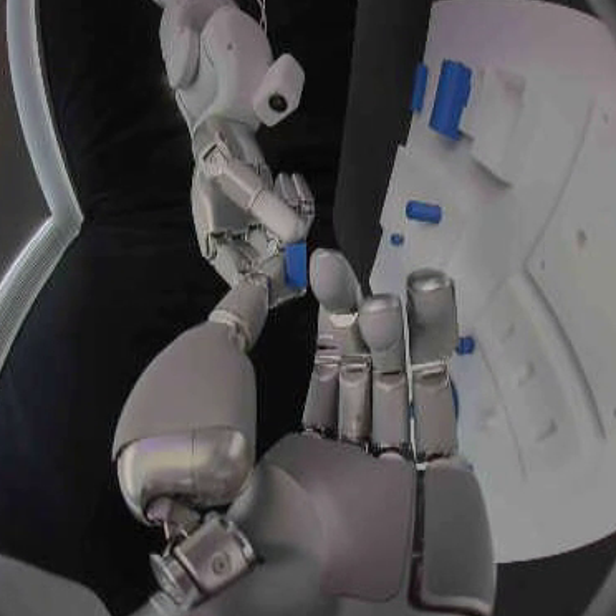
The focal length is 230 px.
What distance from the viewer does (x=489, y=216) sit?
6.03 inches

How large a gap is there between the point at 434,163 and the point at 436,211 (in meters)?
0.060

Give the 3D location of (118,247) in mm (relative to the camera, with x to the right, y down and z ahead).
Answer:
(-1083, -279, 989)

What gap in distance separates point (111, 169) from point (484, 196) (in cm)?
159.8

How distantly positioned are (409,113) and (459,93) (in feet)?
0.458

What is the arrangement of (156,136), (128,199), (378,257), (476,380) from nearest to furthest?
1. (476,380)
2. (378,257)
3. (156,136)
4. (128,199)

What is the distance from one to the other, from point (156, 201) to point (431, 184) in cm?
140.4

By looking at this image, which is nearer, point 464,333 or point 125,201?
point 464,333

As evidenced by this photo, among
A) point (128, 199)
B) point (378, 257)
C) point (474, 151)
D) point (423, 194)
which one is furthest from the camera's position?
point (128, 199)

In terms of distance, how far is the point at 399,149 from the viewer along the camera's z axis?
0.275 meters

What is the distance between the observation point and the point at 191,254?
3.266 feet

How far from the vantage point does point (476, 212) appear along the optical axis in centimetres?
16.9

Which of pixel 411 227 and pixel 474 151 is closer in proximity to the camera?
pixel 474 151

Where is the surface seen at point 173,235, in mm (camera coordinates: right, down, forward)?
(-730, -315, 1062)

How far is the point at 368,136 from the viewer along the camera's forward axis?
42.3 centimetres

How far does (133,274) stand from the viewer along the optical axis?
910 mm

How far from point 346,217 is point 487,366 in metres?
0.531

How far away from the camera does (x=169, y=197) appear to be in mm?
1080

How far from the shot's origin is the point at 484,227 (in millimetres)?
161

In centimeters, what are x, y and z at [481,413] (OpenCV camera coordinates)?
(16.0, 7.7, 16.3)

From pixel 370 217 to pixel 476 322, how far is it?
0.324 meters

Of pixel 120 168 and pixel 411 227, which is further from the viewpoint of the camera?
pixel 120 168

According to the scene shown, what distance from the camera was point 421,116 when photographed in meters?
0.229
